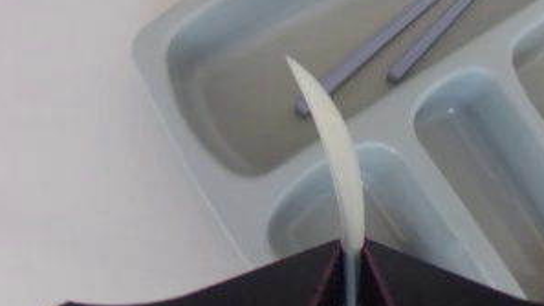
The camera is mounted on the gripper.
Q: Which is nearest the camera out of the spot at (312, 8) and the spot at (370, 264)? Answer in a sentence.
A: The spot at (370, 264) is the nearer one.
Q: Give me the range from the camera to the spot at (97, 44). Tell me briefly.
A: Roughly 20.8 cm.
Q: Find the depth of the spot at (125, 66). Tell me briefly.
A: Close to 20.4 cm.
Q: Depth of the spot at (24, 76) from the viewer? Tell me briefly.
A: Around 20.6 cm.
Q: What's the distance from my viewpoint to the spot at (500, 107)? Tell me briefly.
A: Maybe 14.8 cm.
